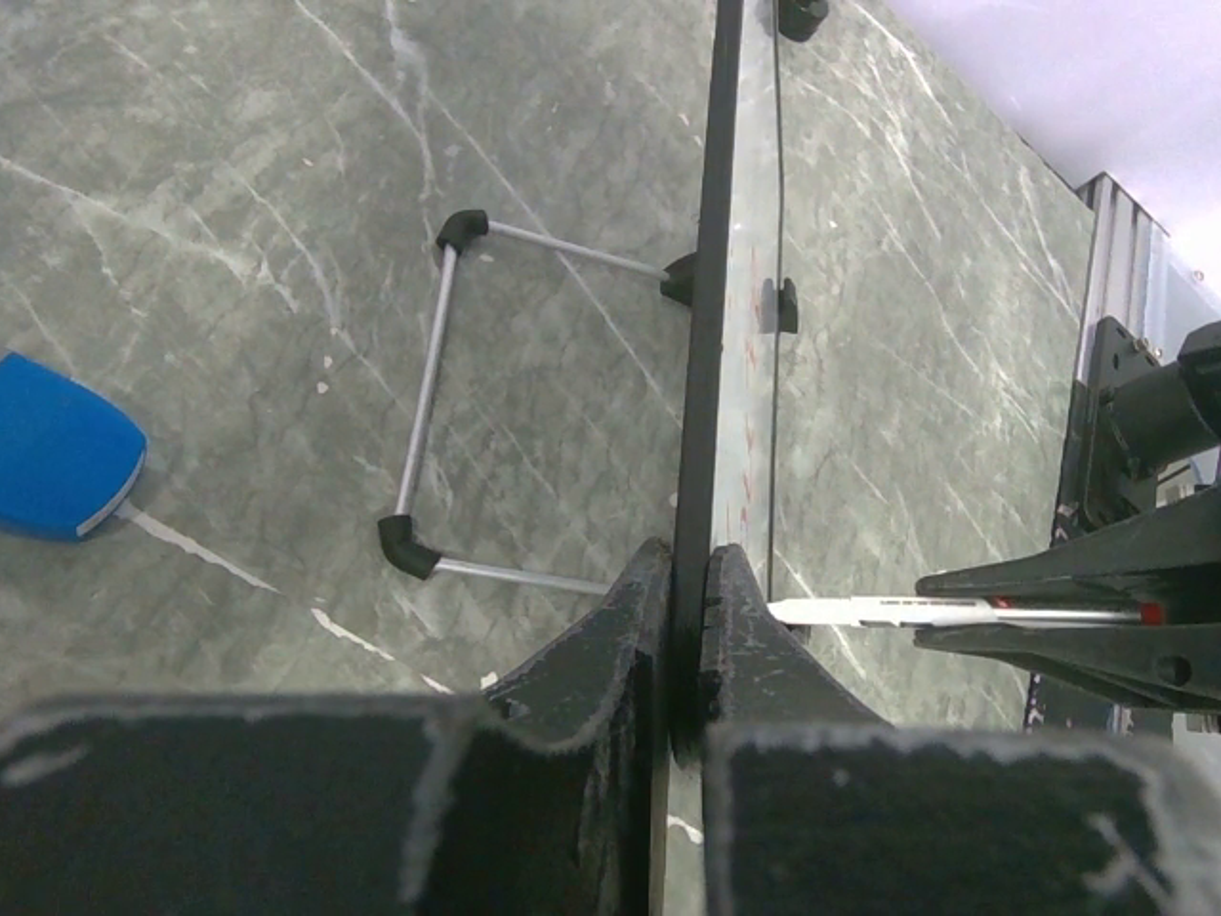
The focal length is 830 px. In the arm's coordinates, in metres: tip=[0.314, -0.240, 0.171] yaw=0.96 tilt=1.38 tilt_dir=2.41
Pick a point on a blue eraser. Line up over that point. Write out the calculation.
Blue eraser: at (33, 447)
Spot straight below the gripper: (453, 698)
Gap right in the picture ≈ -0.129 m
Gap up in the picture ≈ 0.050 m
Picture right, in the arm's axes = (cos(yaw), sin(yaw)) = (cos(0.96), sin(0.96)) = (0.574, 0.819)
Picture up, in the arm's axes = (-sin(yaw), cos(yaw)) = (-0.819, 0.574)
Move = gap right × picture right + gap up × picture up = -0.129 × (0.574, 0.819) + 0.050 × (-0.819, 0.574) = (-0.115, -0.077) m
Goal = tip + move = (0.314, -0.240) + (-0.115, -0.077) = (0.199, -0.317) m
Distance to move = √((-0.115)² + (-0.077)²) = 0.138 m
Lined up to begin with (within 0.02 m)? 0.138 ≥ 0.02, so no
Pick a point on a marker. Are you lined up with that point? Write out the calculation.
Marker: at (909, 609)
Spot straight below the gripper: (453, 698)
Gap right in the picture ≈ 0.113 m
Gap up in the picture ≈ 0.025 m
Picture right, in the arm's axes = (cos(yaw), sin(yaw)) = (cos(0.96), sin(0.96)) = (0.574, 0.819)
Picture up, in the arm's axes = (-sin(yaw), cos(yaw)) = (-0.819, 0.574)
Move = gap right × picture right + gap up × picture up = 0.113 × (0.574, 0.819) + 0.025 × (-0.819, 0.574) = (0.044, 0.107) m
Goal = tip + move = (0.314, -0.240) + (0.044, 0.107) = (0.358, -0.133) m
Distance to move = √(0.044² + 0.107²) = 0.116 m
Lined up (within 0.02 m)? 0.116 ≥ 0.02, so no
